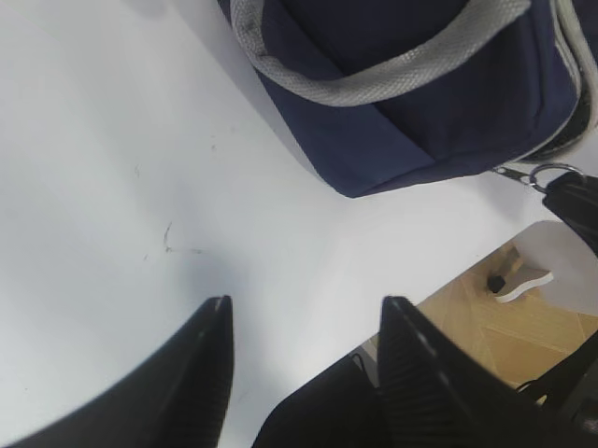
**Of the wooden floor at (505, 316) and the spot at (399, 434), which lies nearer to the camera?**
The spot at (399, 434)

**Which of these is closer to the viewer: the spot at (133, 409) or the spot at (18, 231)?**
The spot at (133, 409)

**distance camera the spot at (157, 300)
No need to be exact. Write numbers in words.**
Thirty-two centimetres

**What's the range from the camera to the spot at (172, 311)? No need to be exact. Write numbers in words.**
Thirty-two centimetres

